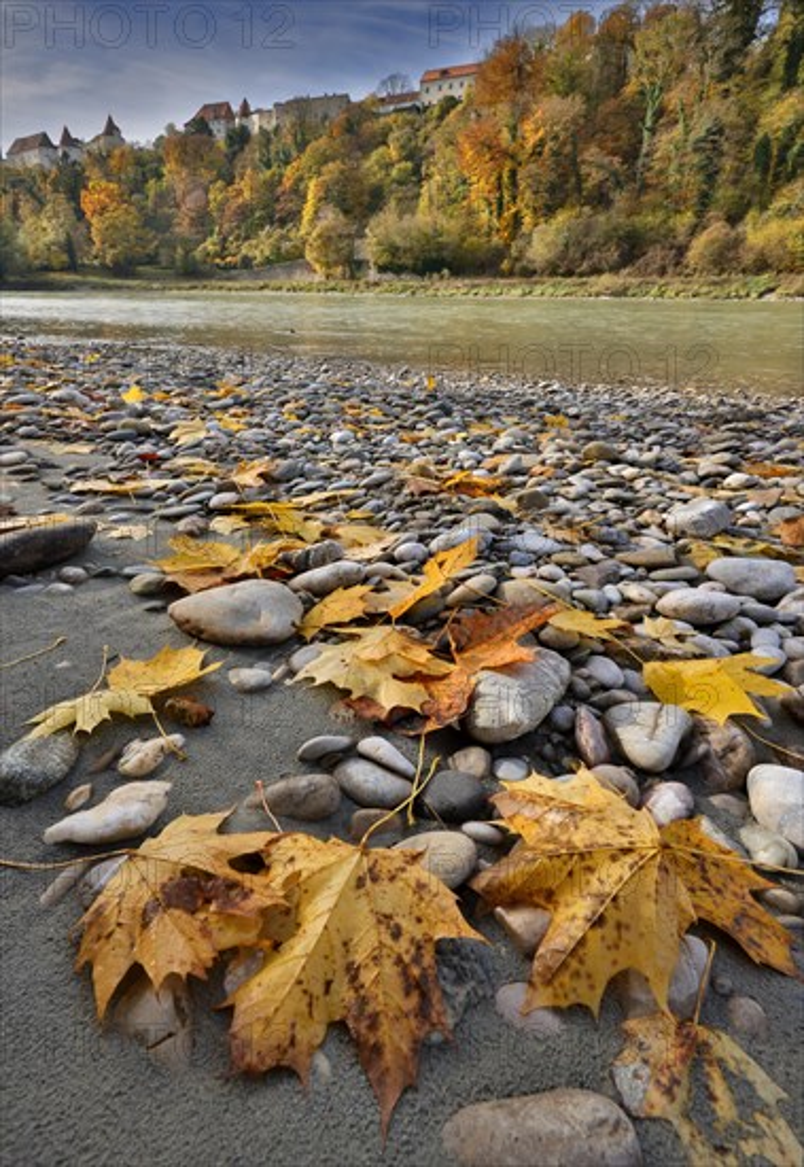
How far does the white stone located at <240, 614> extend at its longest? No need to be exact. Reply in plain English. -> Roughly 10 centimetres.
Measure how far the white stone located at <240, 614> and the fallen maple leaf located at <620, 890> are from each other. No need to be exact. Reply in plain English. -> Around 36 centimetres, point to point.
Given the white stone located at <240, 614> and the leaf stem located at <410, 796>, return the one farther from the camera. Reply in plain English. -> It's the white stone.
